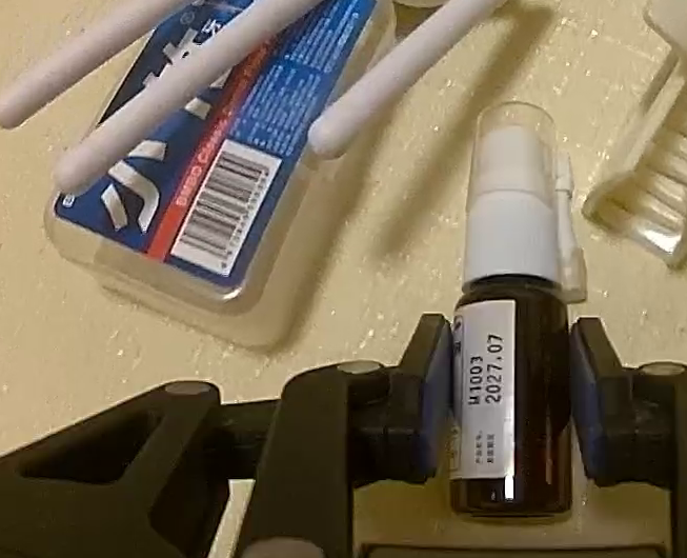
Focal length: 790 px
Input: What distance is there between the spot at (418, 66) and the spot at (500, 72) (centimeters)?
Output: 5.7 cm.
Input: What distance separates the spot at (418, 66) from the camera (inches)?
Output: 5.8 in.
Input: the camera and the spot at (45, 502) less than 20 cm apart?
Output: Yes.
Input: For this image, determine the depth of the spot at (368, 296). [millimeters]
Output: 182 mm.
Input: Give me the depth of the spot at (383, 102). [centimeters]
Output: 14.1 cm.
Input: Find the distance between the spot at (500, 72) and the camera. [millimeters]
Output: 196 mm.
